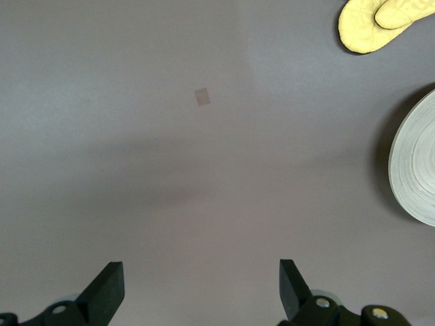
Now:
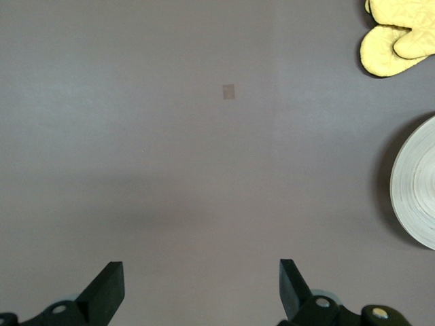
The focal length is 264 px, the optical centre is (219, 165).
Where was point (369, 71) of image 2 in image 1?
[351, 49]
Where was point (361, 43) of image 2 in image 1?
[339, 18]
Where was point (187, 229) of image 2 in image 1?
[186, 243]
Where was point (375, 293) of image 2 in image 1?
[383, 274]
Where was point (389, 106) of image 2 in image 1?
[377, 84]
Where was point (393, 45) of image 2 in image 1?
[375, 16]
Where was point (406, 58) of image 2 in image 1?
[390, 29]
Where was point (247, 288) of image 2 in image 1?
[255, 290]
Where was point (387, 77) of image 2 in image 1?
[371, 52]
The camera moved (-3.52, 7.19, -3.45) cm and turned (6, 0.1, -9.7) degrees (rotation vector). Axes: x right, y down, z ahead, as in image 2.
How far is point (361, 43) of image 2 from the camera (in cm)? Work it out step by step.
Same point in image 1: (339, 18)
Lens distortion: small
Without the rotation = (339, 18) rotated by (-6, -0.1, 9.7) degrees = (353, 73)
Disparity in y = 73 − 43 = 30 px
Pixels from centre = 73 − 165 = -92 px
Depth = (focal length × move down − pixels from centre × move ahead) / disparity = (264 × 7.19 − (-92) × (-3.45)) / 30 = (1898.16 − 317.4) / 30 = 1580.76 / 30 = 52.7 cm
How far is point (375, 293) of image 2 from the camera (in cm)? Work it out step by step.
Same point in image 1: (383, 274)
Lens distortion: small
Without the rotation = (383, 274) rotated by (-6, -0.1, 9.7) degrees = (367, 336)
Disparity in y = 336 − 293 = 43 px
Pixels from centre = 336 − 165 = 171 px
Depth = (focal length × move down − pixels from centre × move ahead) / disparity = (264 × 7.19 − 171 × (-3.45)) / 43 = (1898.16 − (-589.95)) / 43 = 2488.11 / 43 = 57.9 cm
